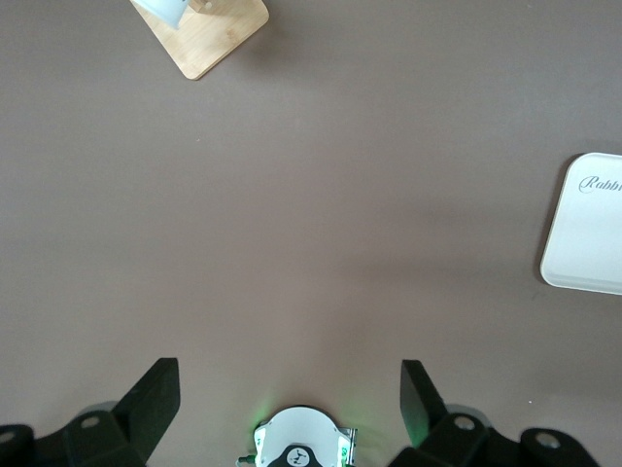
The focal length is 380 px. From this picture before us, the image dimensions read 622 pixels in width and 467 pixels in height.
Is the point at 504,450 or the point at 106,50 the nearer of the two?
the point at 504,450

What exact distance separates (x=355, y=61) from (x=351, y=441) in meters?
0.686

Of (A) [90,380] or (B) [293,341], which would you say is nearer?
(B) [293,341]

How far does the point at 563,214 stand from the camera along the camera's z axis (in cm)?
60.0

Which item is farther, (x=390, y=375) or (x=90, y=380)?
(x=90, y=380)

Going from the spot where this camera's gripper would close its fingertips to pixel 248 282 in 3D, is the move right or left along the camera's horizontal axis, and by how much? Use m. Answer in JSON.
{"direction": "left", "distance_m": 0.107}

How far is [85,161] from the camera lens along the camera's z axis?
636mm

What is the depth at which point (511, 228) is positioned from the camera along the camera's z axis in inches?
24.35

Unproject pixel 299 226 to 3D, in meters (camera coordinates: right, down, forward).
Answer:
(-0.024, -0.019, 0.641)

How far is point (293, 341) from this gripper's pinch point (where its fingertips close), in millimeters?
546

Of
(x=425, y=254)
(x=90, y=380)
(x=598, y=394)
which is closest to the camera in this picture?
(x=425, y=254)

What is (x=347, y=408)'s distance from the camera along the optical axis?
2.369 feet

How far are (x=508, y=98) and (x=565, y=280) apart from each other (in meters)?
0.314

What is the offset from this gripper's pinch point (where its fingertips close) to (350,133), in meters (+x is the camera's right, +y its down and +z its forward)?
(0.068, -0.227, 0.435)

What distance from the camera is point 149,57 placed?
591mm

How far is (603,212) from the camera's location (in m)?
0.598

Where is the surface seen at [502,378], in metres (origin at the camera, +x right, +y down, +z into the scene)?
(0.347, 0.259, 0.686)

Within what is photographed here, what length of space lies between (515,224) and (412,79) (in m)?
0.288

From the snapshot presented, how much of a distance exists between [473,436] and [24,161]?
2.587 feet

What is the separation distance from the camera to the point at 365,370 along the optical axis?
0.699m

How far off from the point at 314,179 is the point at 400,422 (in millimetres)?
493

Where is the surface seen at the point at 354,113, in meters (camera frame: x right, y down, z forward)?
(0.063, -0.195, 0.592)

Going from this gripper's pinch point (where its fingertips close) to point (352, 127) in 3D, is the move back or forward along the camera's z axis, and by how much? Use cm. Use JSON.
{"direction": "forward", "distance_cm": 43.3}

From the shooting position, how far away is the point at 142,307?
0.697 m

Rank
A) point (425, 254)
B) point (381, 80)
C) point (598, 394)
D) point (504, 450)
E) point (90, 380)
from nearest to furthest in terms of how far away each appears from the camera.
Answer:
point (504, 450) → point (381, 80) → point (425, 254) → point (598, 394) → point (90, 380)

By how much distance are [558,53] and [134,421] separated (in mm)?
688

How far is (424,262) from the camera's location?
642 millimetres
